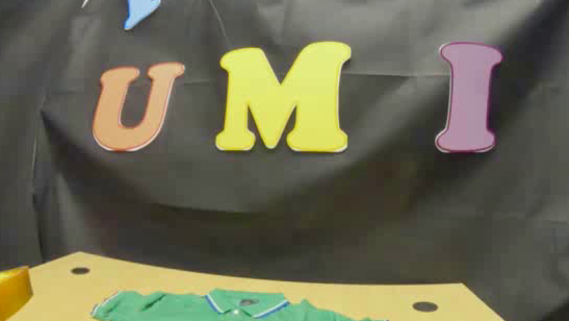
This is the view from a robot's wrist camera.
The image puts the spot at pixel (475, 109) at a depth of 68.4 cm.
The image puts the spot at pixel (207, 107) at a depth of 92.8 cm.
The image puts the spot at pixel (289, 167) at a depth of 84.0 cm.
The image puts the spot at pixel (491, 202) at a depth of 68.5 cm.
